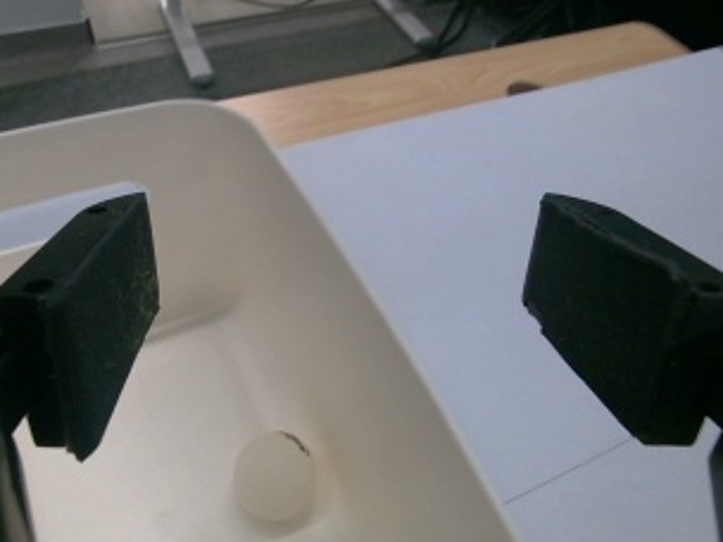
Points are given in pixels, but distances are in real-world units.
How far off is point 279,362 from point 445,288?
0.131 meters

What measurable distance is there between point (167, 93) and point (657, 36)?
4.278 feet

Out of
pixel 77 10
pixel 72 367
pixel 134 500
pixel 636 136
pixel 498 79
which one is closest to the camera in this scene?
pixel 72 367

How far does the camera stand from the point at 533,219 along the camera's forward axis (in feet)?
1.369

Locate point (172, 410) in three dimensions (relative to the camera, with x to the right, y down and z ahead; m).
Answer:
(-0.107, 0.078, 0.281)

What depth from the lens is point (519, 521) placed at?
0.917 ft

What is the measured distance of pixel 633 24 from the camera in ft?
2.277

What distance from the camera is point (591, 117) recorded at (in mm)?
515

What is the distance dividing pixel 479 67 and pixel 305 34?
56.82 inches

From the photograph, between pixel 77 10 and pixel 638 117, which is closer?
pixel 638 117

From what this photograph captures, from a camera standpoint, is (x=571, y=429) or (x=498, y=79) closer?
(x=571, y=429)

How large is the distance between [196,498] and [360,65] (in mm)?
1727

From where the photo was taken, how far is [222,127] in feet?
0.723

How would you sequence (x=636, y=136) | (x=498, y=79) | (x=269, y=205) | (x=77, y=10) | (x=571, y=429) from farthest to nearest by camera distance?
1. (x=77, y=10)
2. (x=498, y=79)
3. (x=636, y=136)
4. (x=571, y=429)
5. (x=269, y=205)

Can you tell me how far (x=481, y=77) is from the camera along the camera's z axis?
1.878 feet

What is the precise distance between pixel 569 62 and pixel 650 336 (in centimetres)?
62.2

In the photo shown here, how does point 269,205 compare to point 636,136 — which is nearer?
point 269,205

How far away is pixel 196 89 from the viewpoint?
1556mm

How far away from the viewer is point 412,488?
7.31 inches

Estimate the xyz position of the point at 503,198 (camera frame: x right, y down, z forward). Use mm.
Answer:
(112, -58, 427)

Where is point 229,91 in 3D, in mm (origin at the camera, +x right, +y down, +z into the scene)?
(-412, -558, 1569)

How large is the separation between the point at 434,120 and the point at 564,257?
0.401m

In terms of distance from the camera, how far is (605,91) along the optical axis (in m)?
0.549
